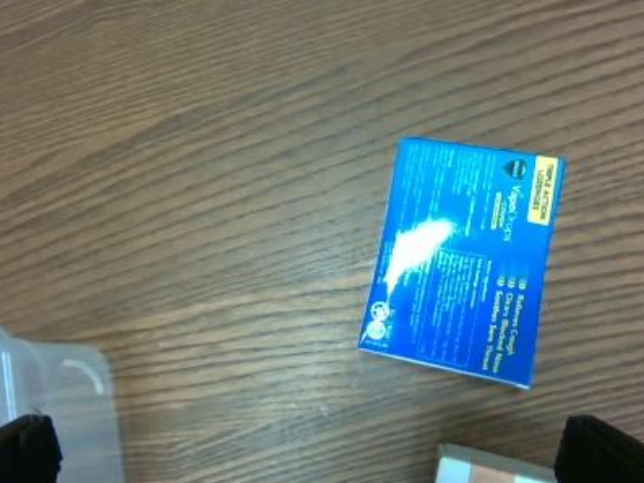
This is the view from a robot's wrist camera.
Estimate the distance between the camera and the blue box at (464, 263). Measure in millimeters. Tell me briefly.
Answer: The blue box at (464, 263) sits 262 millimetres from the camera.
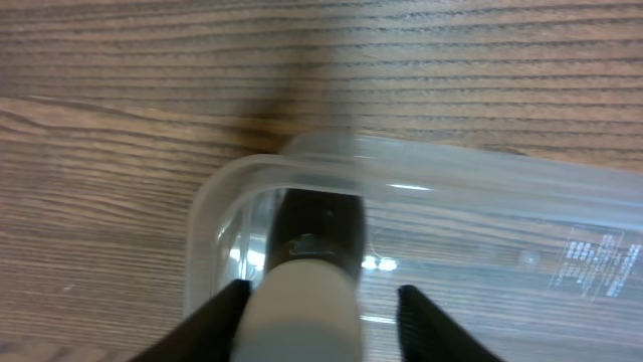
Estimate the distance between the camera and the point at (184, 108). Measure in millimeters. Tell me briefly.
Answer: The point at (184, 108) sits 165 millimetres from the camera.
